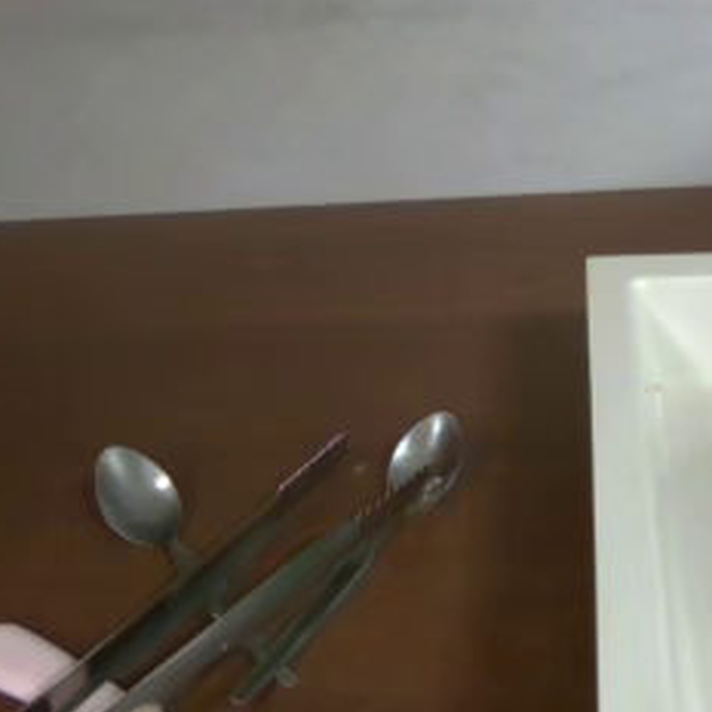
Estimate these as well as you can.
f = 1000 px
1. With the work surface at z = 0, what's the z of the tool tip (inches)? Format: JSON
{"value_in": 6.6}
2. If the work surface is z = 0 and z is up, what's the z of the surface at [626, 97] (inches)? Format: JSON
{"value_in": 2.2}
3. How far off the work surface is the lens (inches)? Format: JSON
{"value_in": 9.7}
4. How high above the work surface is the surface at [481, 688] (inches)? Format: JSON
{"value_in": 0.0}
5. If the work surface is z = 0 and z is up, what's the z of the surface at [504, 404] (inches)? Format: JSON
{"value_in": 0.0}
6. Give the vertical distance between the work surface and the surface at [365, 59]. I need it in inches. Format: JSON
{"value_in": 3.5}
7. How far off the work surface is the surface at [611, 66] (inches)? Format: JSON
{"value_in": 2.9}
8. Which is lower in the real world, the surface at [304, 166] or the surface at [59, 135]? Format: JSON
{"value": "surface at [304, 166]"}
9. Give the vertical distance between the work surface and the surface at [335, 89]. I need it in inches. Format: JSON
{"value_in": 2.9}
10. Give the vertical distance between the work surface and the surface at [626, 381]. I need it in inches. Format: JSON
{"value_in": 1.8}
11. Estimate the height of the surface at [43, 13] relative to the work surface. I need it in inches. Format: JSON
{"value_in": 5.2}
